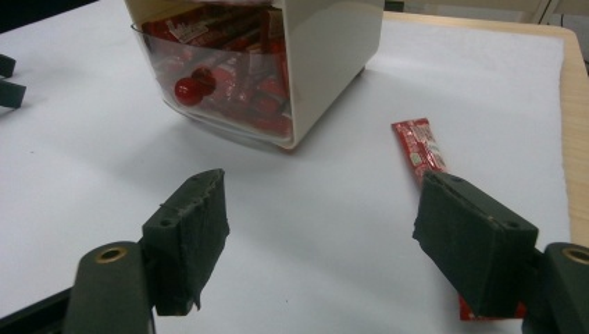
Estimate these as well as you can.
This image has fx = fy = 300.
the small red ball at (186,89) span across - 1.4 cm.
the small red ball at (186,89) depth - 17.8 cm.
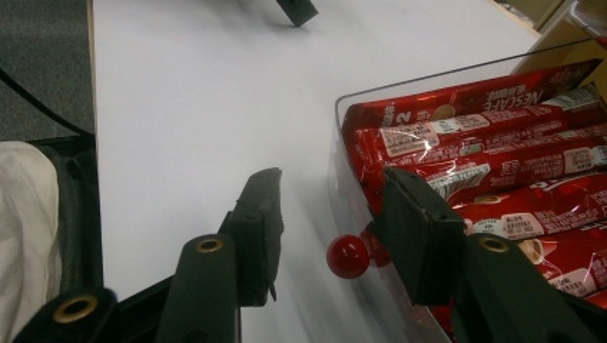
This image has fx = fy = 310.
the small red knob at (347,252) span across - 1.3 cm.
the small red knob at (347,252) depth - 9.8 cm.
